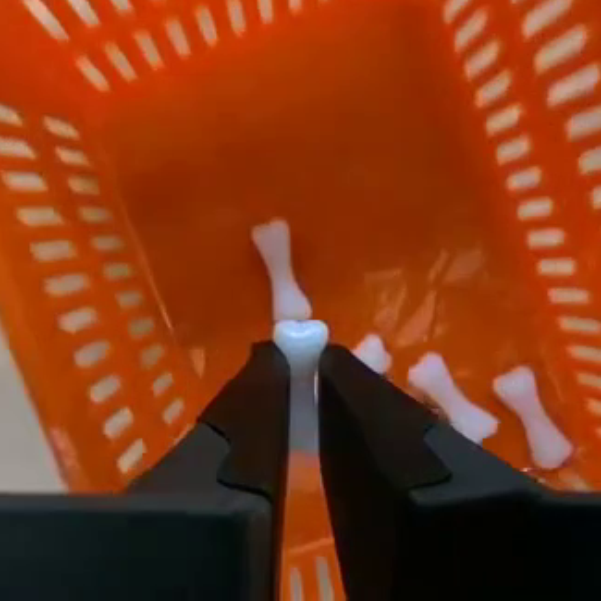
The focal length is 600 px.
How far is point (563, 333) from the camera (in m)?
0.136
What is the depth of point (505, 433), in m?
0.146
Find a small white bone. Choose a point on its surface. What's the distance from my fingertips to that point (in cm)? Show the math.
Where the fingertips would meet: pixel (305, 377), depth ~ 11.0 cm
Small white bone: pixel (437, 372), depth ~ 14.5 cm
Forward = object depth - fingertip depth = 14.5 - 11.0 = 3.5 cm
Right of the fingertips ~ 3.5 cm
Down from the fingertips ~ 0.5 cm
Distance = sqrt(forward**2 + right**2 + down**2) = sqrt(3.5**2 + 3.5**2 + 0.5**2) = 5.0 cm
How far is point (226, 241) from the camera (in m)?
0.148
